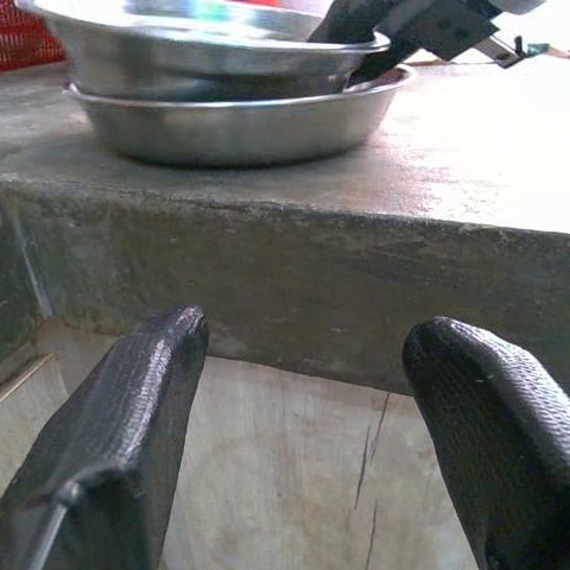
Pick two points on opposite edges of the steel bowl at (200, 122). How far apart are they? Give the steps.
Actual span ~ 13.7 cm
Endpoints: (94, 128), (385, 113)
Apparent span = sqrt((385 - 94)**2 + (128 - 113)**2) = 291 px
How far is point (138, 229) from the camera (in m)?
0.195
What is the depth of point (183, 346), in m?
0.083
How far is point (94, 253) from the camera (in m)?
0.209
